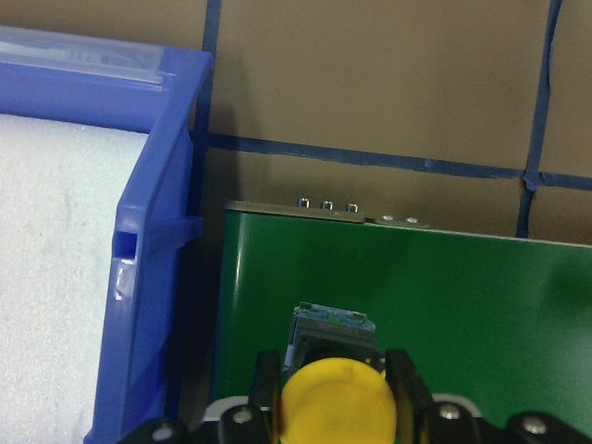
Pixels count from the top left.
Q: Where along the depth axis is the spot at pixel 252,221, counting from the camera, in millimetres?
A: Around 239 millimetres.
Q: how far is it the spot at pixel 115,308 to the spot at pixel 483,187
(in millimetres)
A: My estimate is 263 millimetres.
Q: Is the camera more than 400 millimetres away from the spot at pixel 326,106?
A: No.
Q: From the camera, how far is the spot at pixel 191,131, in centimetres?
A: It's 30.5 centimetres away.
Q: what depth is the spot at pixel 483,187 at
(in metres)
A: I'd estimate 0.318 metres.
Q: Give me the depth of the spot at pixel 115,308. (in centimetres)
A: Somewhere near 17.4 centimetres.
